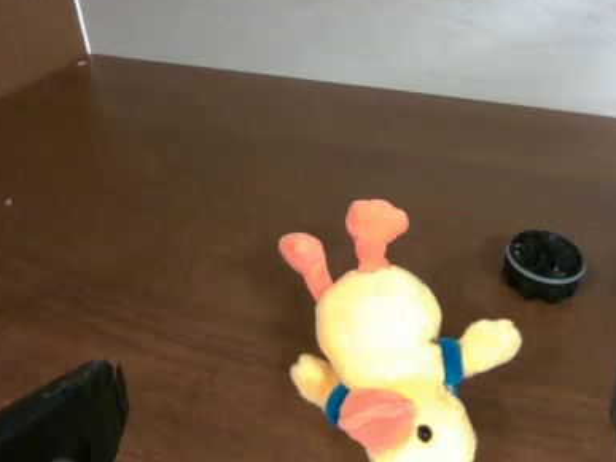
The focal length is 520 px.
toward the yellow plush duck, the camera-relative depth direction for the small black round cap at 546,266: closer
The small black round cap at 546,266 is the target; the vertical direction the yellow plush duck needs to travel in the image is up.
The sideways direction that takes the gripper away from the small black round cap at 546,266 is left.
